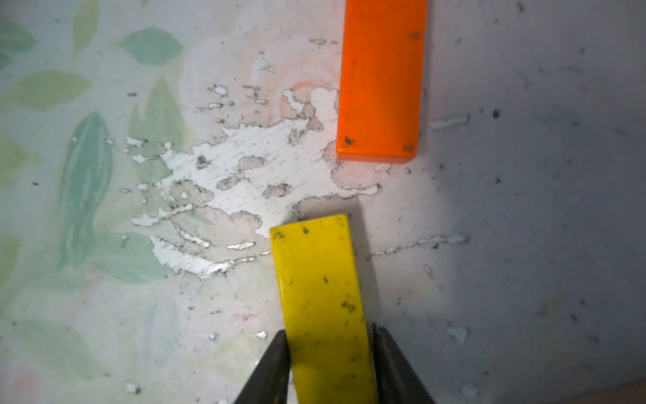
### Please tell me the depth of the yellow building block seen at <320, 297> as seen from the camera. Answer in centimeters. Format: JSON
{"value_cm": 8.3}

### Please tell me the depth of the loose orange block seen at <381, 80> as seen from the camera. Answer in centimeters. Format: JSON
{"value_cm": 7.9}

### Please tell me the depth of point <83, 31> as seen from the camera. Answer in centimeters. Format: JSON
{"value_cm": 10.0}

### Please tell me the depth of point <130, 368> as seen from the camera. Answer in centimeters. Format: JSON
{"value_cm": 10.0}

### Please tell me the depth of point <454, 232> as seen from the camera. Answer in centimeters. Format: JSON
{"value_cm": 9.2}

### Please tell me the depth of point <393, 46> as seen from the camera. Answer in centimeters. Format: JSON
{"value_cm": 7.9}

